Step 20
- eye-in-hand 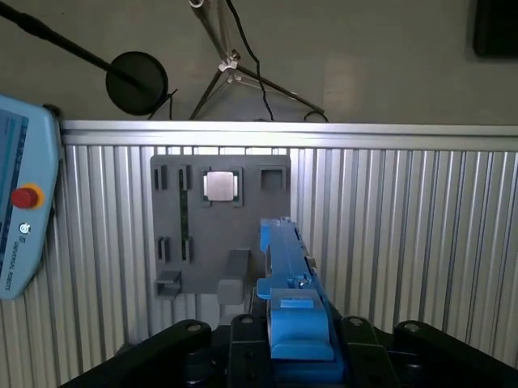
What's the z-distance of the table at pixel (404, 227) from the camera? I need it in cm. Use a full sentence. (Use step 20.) Along the camera's viewing axis, the table at pixel (404, 227) is 48.6 cm out.
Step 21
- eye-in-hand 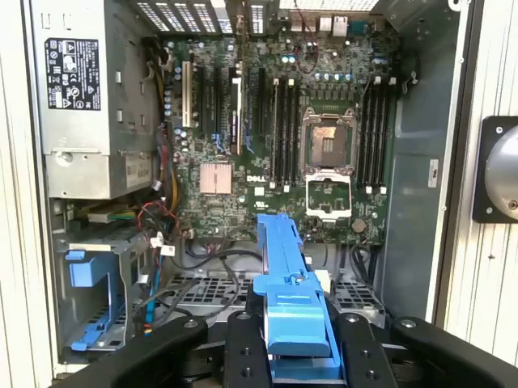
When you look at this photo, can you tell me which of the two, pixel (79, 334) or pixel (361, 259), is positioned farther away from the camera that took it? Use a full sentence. Between pixel (79, 334) and pixel (361, 259), the object deeper in the scene is pixel (361, 259).
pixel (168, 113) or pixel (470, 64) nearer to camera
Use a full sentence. Weighing pixel (168, 113) against pixel (470, 64) for camera distance, the nearer is pixel (470, 64).
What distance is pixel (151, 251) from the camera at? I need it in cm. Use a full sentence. The estimated depth of pixel (151, 251) from the camera is 43.5 cm.
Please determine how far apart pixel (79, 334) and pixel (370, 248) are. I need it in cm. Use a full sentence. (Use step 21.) The distance of pixel (79, 334) from pixel (370, 248) is about 41.7 cm.
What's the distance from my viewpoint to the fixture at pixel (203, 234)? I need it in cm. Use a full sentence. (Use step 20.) In camera coordinates, the fixture at pixel (203, 234) has a depth of 48.1 cm.
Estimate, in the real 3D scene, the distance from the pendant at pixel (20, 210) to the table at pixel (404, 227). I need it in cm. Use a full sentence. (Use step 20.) The pendant at pixel (20, 210) and the table at pixel (404, 227) sit about 56.7 cm from each other.
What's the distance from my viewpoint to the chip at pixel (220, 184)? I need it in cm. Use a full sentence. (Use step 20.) The depth at the chip at pixel (220, 184) is 46.3 cm.
